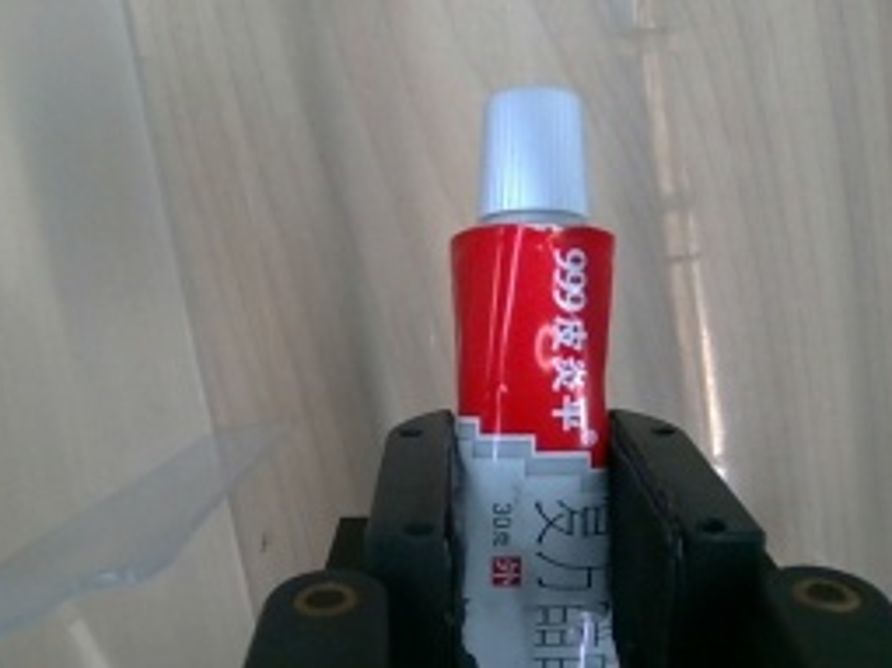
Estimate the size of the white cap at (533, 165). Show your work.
Physical span ≈ 1.4 cm
Opposite edges: (533, 89), (533, 211)
Span in pixels = 211 − 89 = 122 px
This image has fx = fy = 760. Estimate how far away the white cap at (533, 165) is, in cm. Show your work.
Depth = focal length × physical span / span in pixels = 760 × 1.4 / 122 = 8.7 cm
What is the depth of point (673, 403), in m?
0.16
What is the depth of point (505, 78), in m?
0.15
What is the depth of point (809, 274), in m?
0.16
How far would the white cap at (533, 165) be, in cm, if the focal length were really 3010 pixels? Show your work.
Depth = focal length × physical span / span in pixels = 3010 × 1.4 / 122 = 34.5 cm
